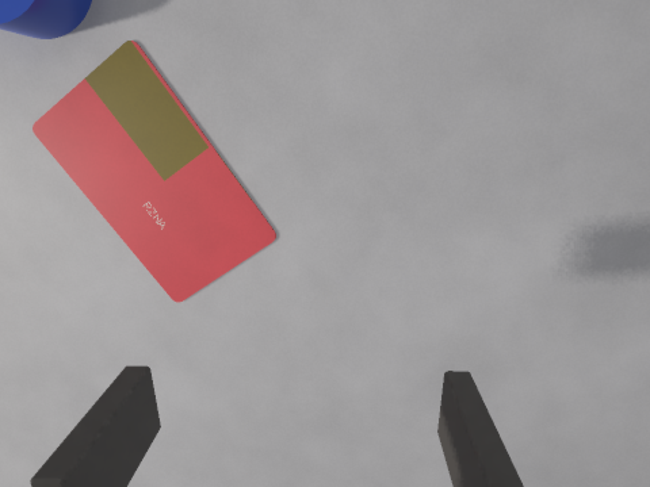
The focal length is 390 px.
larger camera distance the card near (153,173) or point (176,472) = point (176,472)
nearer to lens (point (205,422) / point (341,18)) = point (341,18)
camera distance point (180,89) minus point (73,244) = -2 centimetres
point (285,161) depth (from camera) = 14 centimetres
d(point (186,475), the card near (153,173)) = 15 centimetres
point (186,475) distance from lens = 20 centimetres
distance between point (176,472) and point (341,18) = 21 centimetres
